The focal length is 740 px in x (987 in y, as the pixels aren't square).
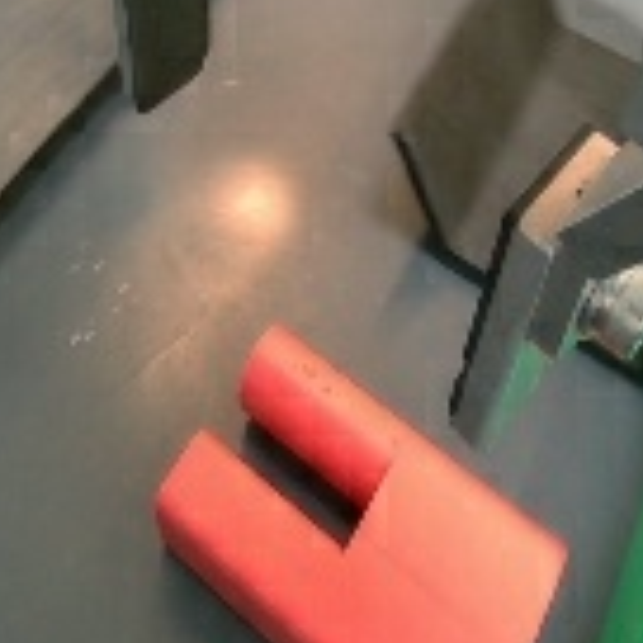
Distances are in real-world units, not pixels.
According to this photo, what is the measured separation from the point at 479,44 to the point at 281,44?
89 millimetres

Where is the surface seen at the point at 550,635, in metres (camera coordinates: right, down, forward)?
(0.067, 0.069, 0.219)

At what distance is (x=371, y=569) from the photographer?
0.198 metres

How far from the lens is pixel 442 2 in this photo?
355mm

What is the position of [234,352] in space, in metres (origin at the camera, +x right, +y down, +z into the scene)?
(-0.031, 0.008, 0.256)

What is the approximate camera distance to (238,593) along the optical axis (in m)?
0.200

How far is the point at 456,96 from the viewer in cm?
28.1

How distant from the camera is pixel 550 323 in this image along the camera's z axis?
109 millimetres

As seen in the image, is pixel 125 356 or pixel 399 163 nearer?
pixel 125 356

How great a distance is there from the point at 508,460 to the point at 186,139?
6.18 inches

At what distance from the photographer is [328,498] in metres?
0.233

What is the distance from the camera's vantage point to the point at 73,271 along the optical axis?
26.6cm

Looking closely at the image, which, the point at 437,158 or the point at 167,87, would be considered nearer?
the point at 167,87

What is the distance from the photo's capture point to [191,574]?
218 mm

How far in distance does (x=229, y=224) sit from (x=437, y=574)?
0.132 m

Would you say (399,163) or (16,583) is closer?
(16,583)

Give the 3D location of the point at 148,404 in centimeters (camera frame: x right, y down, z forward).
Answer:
(-5.8, 2.1, 24.4)

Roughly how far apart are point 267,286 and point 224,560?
0.093 metres

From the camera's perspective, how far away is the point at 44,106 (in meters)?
0.282

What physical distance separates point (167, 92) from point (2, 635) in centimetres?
12.9

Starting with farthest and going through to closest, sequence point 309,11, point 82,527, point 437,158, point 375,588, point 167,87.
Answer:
point 309,11, point 437,158, point 82,527, point 375,588, point 167,87

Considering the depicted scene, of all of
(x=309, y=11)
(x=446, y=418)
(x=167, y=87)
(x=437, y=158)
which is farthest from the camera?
(x=309, y=11)
